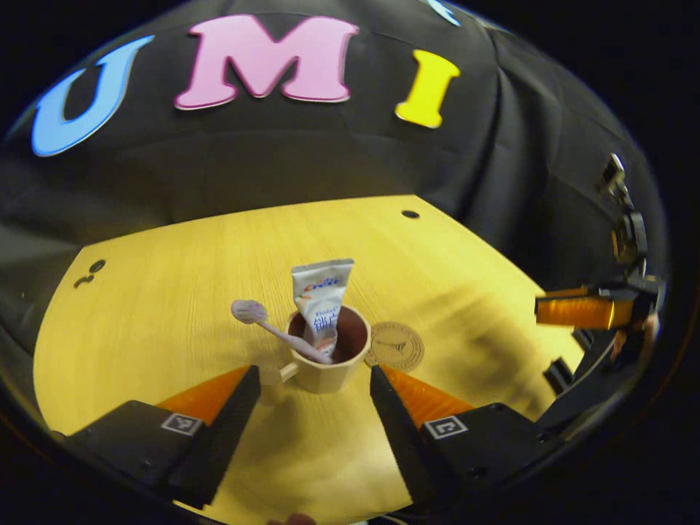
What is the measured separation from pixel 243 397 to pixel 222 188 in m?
0.513

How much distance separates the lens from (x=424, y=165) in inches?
24.68

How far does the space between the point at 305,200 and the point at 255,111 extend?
0.942 feet

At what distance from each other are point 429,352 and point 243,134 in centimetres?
55.6

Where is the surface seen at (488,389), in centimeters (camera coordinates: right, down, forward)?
(19.9, 19.2, 23.2)

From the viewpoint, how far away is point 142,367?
18.2 cm

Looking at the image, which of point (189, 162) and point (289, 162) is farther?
point (289, 162)

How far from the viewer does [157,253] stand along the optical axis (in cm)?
37.2

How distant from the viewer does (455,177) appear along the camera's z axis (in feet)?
2.311

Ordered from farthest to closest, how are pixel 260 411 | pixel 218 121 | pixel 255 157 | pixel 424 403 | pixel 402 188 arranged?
pixel 402 188
pixel 255 157
pixel 218 121
pixel 260 411
pixel 424 403

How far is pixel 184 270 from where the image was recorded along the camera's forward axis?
0.346 metres

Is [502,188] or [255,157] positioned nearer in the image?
[255,157]

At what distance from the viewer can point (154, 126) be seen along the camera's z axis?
258mm

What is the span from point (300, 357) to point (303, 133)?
0.493 m

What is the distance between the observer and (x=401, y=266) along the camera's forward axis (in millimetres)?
429

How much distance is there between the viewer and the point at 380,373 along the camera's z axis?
0.130 metres

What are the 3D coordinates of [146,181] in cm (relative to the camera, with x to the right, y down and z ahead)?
(-44.1, -21.5, 33.8)

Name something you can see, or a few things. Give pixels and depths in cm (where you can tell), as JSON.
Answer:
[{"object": "beige cup", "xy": [324, 371], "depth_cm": 17.0}, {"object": "toothbrush", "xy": [262, 321]}, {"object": "wooden desktop", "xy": [181, 292], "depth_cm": 30.4}, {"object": "toothpaste tube", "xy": [322, 295]}, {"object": "round brown coaster", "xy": [397, 346], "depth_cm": 28.5}]
